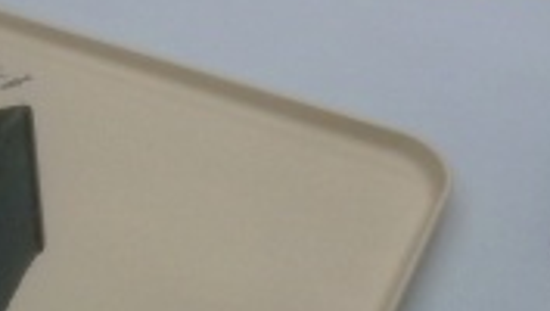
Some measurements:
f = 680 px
Input: The tray at x=417, y=172 and the spot at pixel x=284, y=35: how much farther off is the second one, in cm? Don't use digits.
Output: ten centimetres
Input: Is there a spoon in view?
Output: No, there is no spoon in view.
Input: Distance of the spot at pixel x=147, y=144 from the lens, in cm? Don't use digits.
Output: thirty-five centimetres
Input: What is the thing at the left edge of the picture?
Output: A dark grey-green, straight-edged object
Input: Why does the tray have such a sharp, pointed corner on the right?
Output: The tray's corner on the right is actually rounded, not sharp.
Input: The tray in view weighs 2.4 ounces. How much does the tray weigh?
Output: 2.4 ounces
